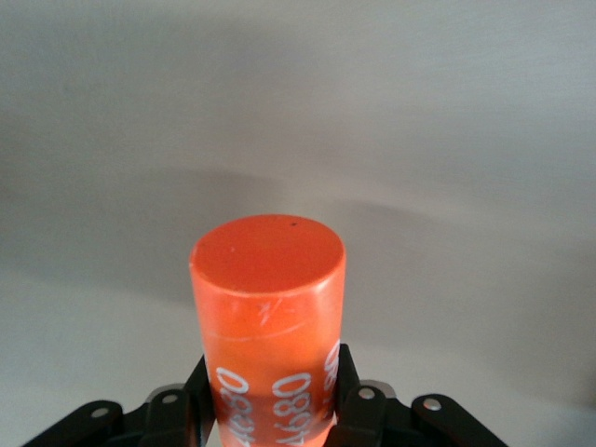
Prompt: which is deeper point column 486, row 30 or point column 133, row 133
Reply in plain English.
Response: That's point column 133, row 133.

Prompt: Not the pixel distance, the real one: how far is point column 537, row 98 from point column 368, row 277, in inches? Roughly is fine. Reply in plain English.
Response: Around 4 inches, point to point.

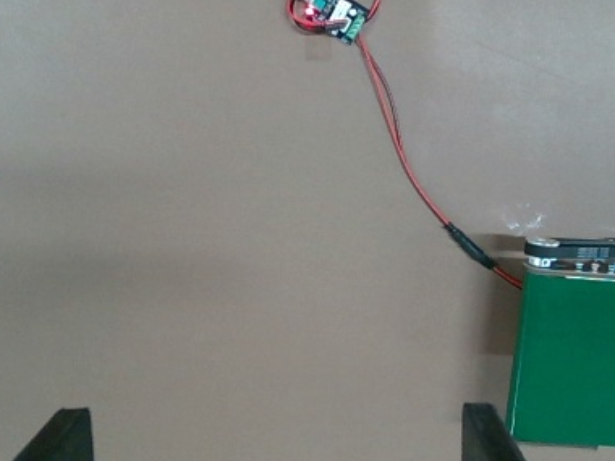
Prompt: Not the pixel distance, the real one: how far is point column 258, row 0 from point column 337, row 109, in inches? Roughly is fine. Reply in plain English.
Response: Around 5 inches, point to point.

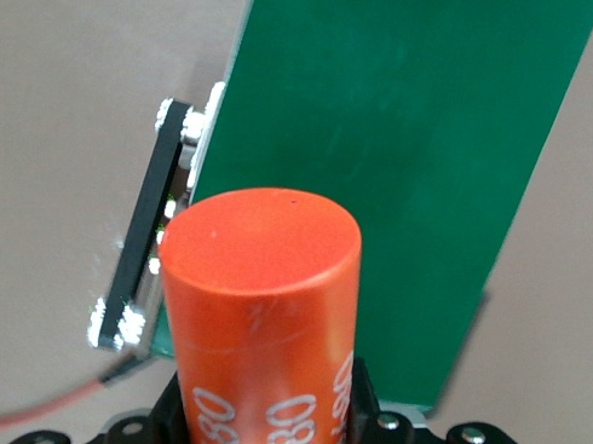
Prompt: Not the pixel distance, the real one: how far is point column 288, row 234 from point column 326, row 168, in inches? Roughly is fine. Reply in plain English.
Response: Around 4 inches, point to point.

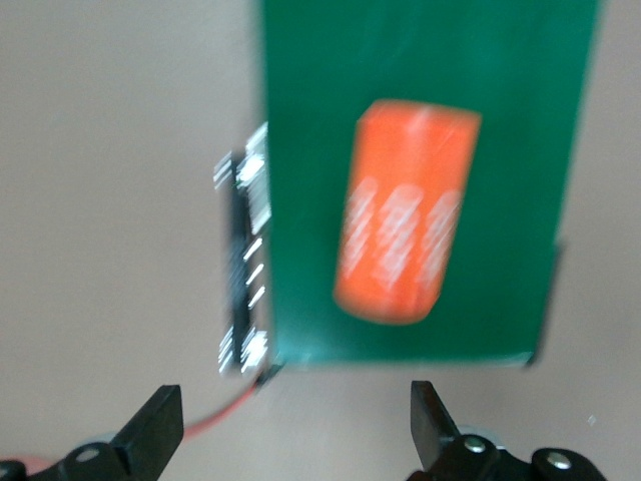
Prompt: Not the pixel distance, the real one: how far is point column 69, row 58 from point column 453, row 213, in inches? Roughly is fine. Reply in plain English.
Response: Around 10 inches, point to point.

